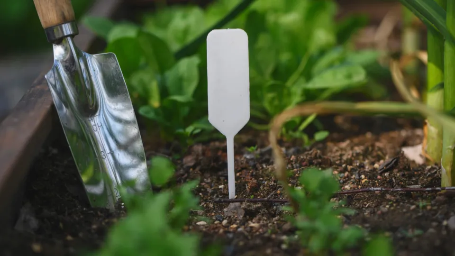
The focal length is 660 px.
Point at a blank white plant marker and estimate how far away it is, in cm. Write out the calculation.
Location: (228, 88)
Edges: (227, 30), (231, 197)
Apparent size = sqrt((231 - 227)**2 + (197 - 30)**2) = 167 px
True size ~ 13.4 cm
Distance from the camera = focal length * true size / apparent size = 660 * 13.4 / 167 = 53.0 cm
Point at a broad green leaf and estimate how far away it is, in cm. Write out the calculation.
Location: (339, 77)
Edges: (305, 85), (366, 72)
Apparent size = sqrt((366 - 305)**2 + (85 - 72)**2) = 62 px
True size ~ 6.2 cm
Distance from the camera = focal length * true size / apparent size = 660 * 6.2 / 62 = 66.0 cm
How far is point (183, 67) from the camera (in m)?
0.663
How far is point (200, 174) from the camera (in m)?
0.600
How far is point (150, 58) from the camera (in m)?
0.693
